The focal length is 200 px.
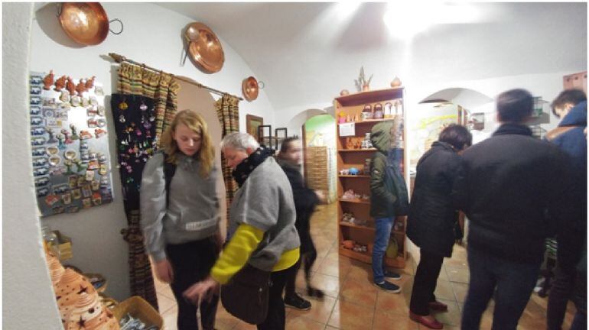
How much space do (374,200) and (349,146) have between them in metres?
0.68

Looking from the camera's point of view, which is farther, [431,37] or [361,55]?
[361,55]

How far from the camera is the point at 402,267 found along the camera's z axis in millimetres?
1697

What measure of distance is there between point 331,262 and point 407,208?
0.87 m

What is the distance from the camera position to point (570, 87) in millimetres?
420

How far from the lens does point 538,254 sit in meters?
0.56

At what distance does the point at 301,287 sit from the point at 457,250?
106cm

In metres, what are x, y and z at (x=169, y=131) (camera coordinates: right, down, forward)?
(-0.49, -0.13, 0.78)

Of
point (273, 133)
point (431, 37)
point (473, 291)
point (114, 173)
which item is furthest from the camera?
point (273, 133)

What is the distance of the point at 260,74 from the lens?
2.39 m

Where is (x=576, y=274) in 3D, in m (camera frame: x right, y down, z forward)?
(0.66, 0.26, 0.47)

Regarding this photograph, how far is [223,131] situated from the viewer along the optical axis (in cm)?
189

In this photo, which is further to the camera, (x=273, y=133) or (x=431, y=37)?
(x=273, y=133)

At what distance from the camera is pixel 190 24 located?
5.28 ft

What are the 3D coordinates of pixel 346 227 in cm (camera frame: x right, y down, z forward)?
(55, 66, 208)

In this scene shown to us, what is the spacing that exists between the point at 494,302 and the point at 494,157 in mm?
542

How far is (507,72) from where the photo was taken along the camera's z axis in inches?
20.2

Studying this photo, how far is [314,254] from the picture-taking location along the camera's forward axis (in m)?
1.33

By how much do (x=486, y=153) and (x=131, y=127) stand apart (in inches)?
66.1

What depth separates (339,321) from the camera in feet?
3.96

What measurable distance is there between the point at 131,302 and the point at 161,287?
1.91ft

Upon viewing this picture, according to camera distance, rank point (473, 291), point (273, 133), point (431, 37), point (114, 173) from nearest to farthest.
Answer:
point (473, 291)
point (114, 173)
point (431, 37)
point (273, 133)

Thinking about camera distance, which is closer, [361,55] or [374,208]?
[374,208]
